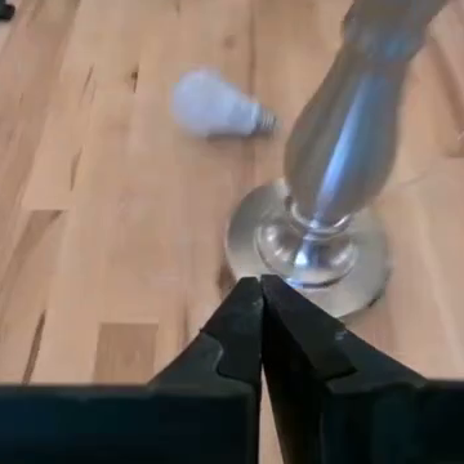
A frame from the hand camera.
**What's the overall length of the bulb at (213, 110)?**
Around 8.6 centimeters long.

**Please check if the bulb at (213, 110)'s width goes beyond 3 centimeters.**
yes

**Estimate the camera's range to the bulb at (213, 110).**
40.0 centimeters.

